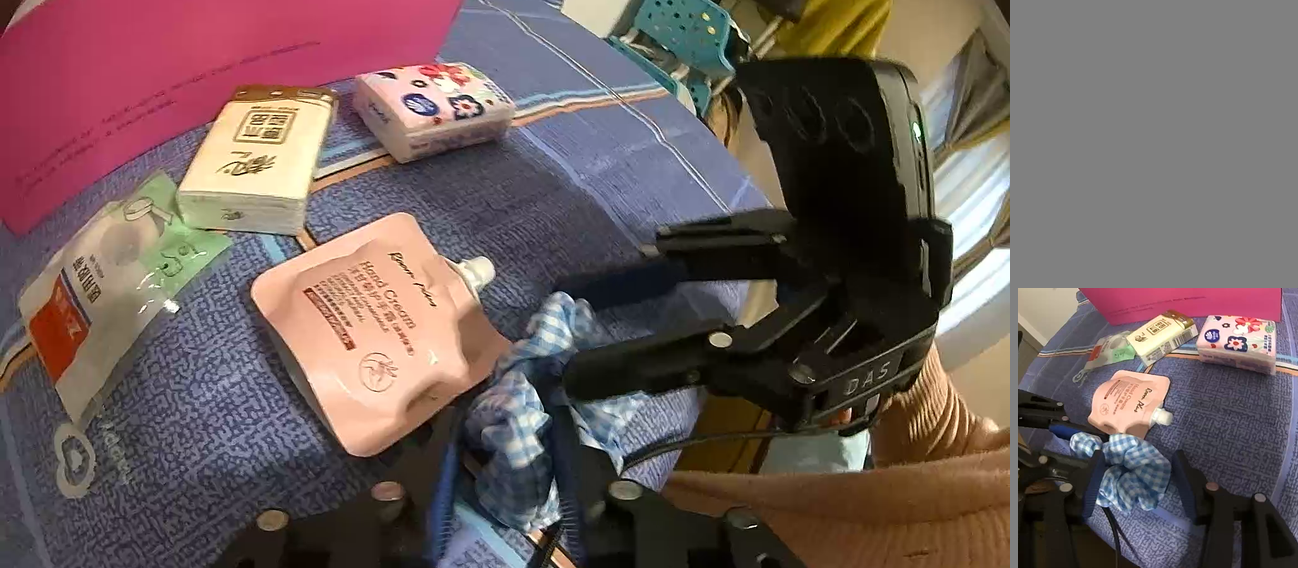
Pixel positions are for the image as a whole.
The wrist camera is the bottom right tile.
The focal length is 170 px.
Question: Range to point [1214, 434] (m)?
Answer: ~0.121 meters.

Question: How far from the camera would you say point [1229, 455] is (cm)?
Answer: ~11.1 centimeters.

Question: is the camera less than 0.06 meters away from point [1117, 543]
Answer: No.

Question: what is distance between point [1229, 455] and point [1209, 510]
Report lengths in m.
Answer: ~0.054 meters.

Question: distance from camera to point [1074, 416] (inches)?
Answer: ~7.8 inches.

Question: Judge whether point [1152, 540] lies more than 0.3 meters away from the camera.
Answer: No.

